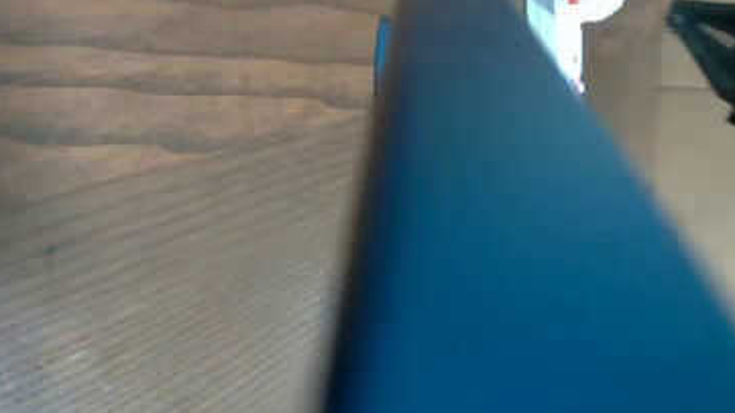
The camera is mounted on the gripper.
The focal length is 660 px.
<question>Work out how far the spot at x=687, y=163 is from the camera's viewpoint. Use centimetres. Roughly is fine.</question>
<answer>84 cm</answer>
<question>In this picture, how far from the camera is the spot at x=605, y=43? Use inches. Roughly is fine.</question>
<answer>25 in</answer>
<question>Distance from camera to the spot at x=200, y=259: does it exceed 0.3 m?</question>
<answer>no</answer>
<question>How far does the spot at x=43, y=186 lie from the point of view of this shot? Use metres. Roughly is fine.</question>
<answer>0.20 m</answer>
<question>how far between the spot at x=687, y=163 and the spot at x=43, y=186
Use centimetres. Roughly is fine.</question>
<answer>82 cm</answer>
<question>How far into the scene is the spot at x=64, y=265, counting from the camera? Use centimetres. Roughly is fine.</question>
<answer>21 cm</answer>
